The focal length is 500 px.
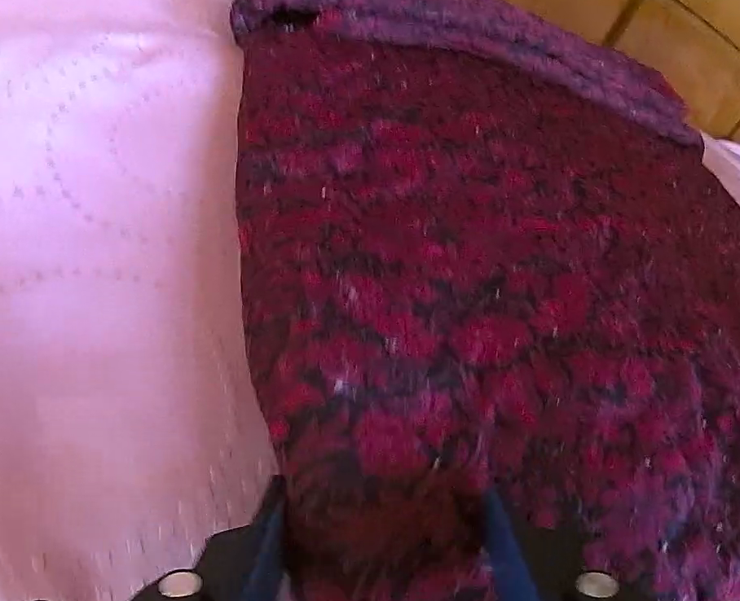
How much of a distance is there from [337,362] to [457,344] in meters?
0.036

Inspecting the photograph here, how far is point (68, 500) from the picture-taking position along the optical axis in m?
0.106

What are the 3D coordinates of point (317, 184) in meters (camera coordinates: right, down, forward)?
(-0.019, -0.042, 0.177)

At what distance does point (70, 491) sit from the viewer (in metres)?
0.108

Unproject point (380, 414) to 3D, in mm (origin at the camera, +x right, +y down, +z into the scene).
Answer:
(2, 27, 120)

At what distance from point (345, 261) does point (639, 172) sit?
234 mm

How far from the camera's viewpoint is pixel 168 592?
2.66 inches

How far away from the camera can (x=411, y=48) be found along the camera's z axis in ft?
0.946

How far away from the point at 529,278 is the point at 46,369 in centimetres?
16.0

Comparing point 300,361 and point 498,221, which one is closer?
point 300,361

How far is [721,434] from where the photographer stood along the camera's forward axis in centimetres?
13.9

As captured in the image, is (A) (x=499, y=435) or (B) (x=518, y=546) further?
(A) (x=499, y=435)

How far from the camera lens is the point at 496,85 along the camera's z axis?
28.9 centimetres

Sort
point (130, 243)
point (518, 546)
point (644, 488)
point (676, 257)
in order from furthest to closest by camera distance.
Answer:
point (676, 257) → point (130, 243) → point (644, 488) → point (518, 546)

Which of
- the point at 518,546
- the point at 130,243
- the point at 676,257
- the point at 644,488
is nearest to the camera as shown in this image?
the point at 518,546

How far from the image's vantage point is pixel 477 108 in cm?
25.6

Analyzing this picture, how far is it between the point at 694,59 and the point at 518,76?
1.954ft

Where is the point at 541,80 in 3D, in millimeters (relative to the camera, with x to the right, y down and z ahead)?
(120, -162, 323)

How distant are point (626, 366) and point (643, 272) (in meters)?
0.068

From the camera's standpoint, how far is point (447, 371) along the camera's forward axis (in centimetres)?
13.3

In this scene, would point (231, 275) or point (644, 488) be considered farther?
point (231, 275)

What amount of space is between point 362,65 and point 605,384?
0.671ft

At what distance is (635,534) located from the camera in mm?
112
